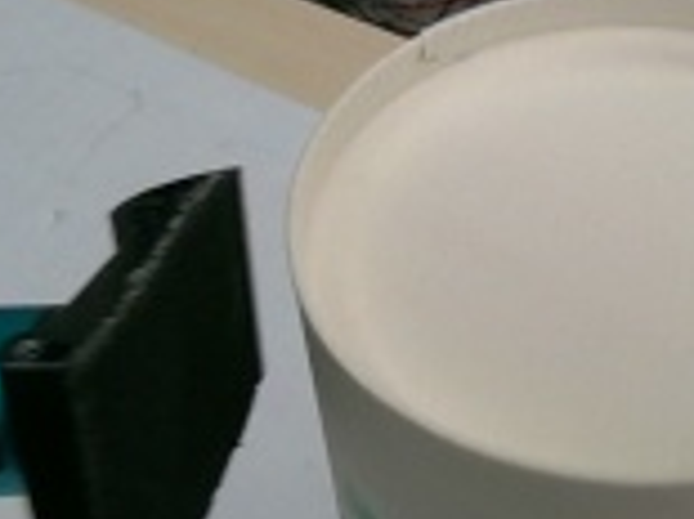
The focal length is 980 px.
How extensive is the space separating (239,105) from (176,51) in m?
0.050

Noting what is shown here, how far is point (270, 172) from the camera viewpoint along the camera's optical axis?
0.364m

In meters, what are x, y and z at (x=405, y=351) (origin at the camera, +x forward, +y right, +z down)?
(0.062, 0.004, 0.006)

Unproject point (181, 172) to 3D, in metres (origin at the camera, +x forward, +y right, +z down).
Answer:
(0.373, -0.059, -0.032)

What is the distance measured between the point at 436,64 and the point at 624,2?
1.7 centimetres

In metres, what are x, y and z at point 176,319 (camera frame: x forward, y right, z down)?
(0.091, -0.015, 0.005)

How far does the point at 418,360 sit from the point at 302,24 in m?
0.411

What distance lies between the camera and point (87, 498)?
3.08 inches

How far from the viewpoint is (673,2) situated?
0.257 ft

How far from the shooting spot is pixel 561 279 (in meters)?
0.066

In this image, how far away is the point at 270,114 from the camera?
0.388m

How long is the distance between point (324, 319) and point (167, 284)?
31 millimetres

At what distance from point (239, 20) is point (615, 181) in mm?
412

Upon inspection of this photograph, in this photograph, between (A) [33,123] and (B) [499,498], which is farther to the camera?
(A) [33,123]

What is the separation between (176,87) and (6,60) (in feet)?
0.270

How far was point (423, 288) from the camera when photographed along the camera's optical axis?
0.215ft

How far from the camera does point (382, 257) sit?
0.221 feet

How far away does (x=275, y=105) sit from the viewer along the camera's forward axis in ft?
1.282

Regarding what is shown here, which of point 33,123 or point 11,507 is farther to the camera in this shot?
point 33,123

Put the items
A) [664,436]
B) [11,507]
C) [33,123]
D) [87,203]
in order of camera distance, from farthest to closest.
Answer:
[33,123], [87,203], [11,507], [664,436]

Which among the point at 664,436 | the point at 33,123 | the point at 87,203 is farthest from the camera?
the point at 33,123

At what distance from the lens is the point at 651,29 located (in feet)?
0.267

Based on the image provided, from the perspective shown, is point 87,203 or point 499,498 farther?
point 87,203
